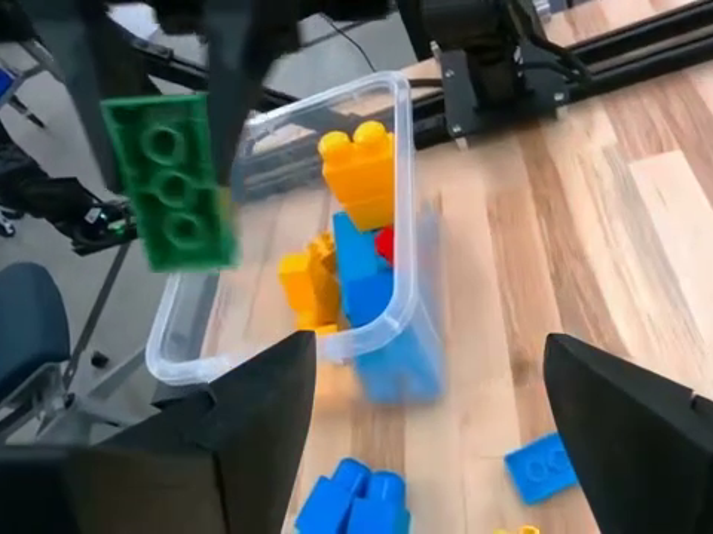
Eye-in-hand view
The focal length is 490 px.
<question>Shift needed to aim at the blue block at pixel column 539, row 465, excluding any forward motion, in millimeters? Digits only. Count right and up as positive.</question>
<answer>[90, -176]</answer>
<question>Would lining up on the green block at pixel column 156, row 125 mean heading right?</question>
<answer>No.</answer>
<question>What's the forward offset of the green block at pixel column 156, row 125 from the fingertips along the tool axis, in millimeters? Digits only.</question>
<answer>74</answer>
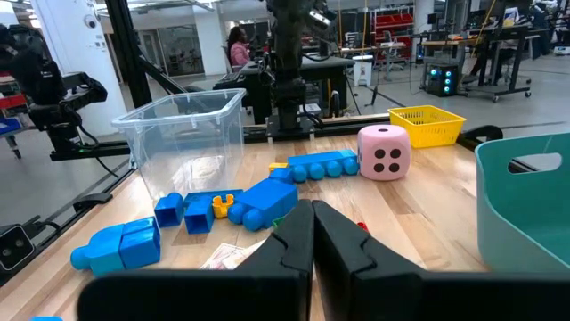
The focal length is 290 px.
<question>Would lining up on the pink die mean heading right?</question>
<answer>Yes.</answer>
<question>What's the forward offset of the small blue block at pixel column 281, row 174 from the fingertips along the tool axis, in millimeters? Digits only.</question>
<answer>357</answer>
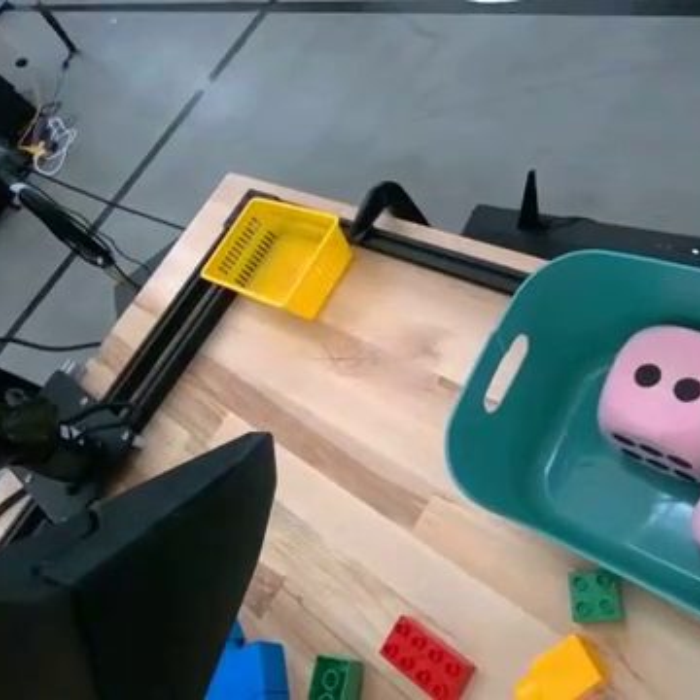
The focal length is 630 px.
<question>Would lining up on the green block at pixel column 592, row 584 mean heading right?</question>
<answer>Yes.</answer>
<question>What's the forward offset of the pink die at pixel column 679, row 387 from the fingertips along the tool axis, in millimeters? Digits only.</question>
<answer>270</answer>
